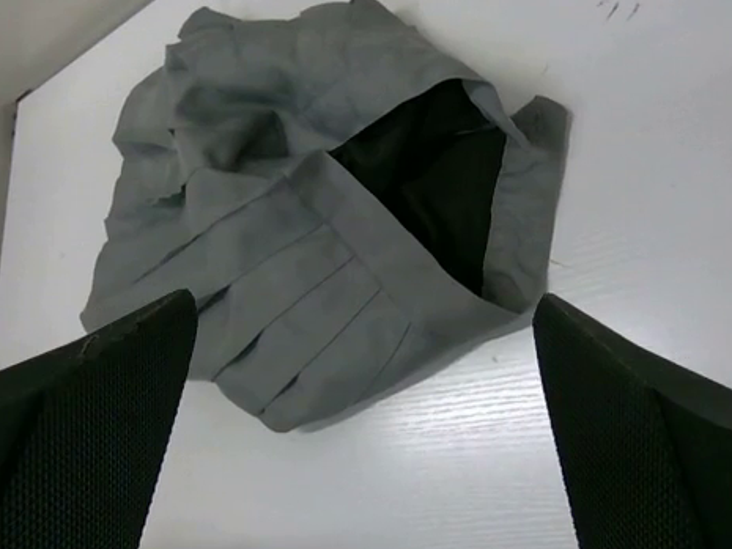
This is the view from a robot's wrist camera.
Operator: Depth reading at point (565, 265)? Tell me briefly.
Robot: Around 37.6cm.
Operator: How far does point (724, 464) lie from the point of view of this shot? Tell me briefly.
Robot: Roughly 6.6cm from the viewpoint.
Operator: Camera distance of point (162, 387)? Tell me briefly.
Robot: Approximately 13.4cm.
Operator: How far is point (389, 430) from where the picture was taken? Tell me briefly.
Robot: It's roughly 43.0cm from the lens.
